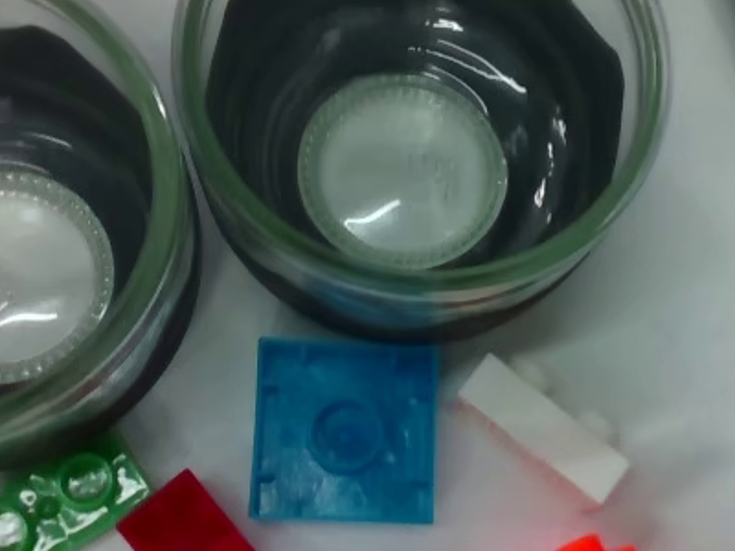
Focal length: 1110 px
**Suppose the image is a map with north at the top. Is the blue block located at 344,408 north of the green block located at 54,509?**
yes

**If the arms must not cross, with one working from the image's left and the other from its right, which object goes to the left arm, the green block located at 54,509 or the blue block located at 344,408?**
the green block

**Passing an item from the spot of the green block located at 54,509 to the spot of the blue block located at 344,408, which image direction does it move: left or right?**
right

